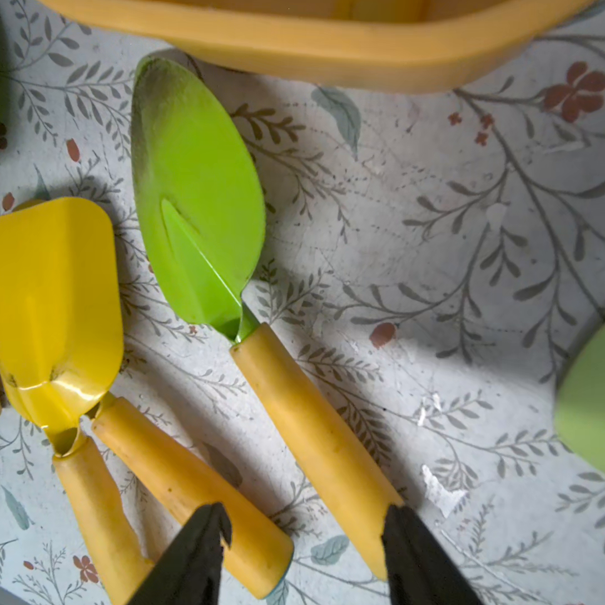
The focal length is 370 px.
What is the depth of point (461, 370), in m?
0.142
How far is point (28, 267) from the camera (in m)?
0.161
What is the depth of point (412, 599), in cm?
7.5
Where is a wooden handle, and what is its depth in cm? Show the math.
Pixel: (355, 491)
Opposite edges: (301, 467), (352, 431)
Apparent size = sqrt((352 - 301)^2 + (467 - 431)^2) = 62 px
Physical size: about 2.2 cm
Depth = focal length * physical size / apparent size = 370 * 2.2 / 62 = 13.1 cm
